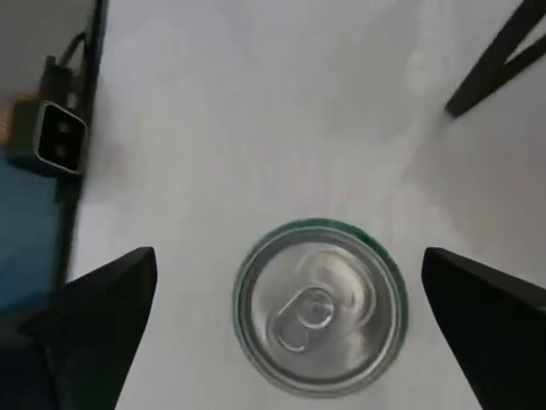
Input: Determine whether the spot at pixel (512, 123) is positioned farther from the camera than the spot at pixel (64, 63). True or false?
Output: False.
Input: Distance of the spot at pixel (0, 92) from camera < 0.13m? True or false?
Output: False.
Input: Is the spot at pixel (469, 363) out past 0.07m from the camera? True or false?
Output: True.
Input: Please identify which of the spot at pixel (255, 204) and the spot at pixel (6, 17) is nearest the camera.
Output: spot at pixel (255, 204)
